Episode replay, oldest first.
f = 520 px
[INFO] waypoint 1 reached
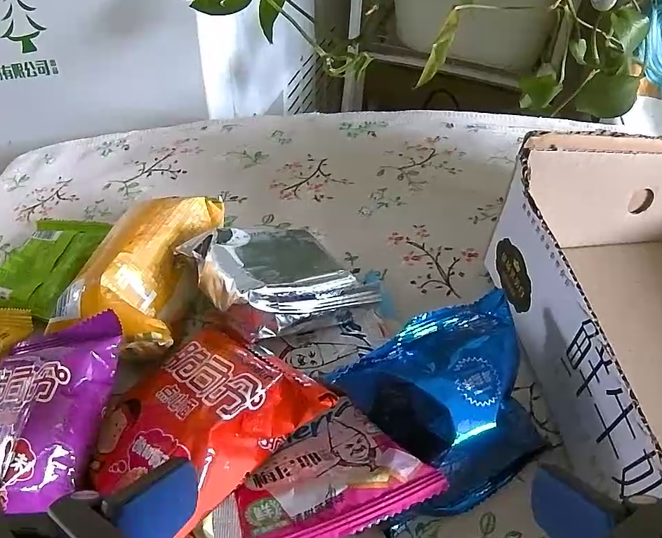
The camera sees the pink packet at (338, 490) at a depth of 16.3 cm.
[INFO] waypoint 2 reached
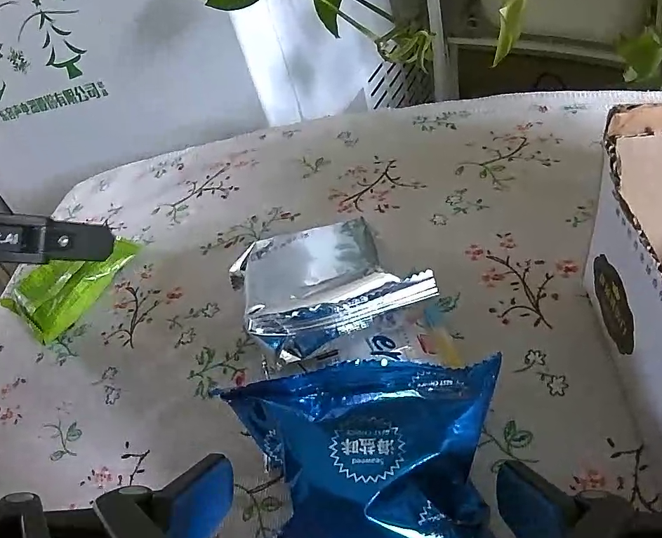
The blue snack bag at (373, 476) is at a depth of 11.8 cm.
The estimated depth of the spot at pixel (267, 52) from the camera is 35.9 cm.
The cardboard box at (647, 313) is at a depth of 14.3 cm.
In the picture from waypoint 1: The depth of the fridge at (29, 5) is 35.6 cm.
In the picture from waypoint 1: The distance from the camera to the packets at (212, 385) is 18.6 cm.
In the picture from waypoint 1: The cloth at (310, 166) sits 36.4 cm from the camera.
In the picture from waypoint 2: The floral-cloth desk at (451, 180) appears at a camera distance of 29.0 cm.
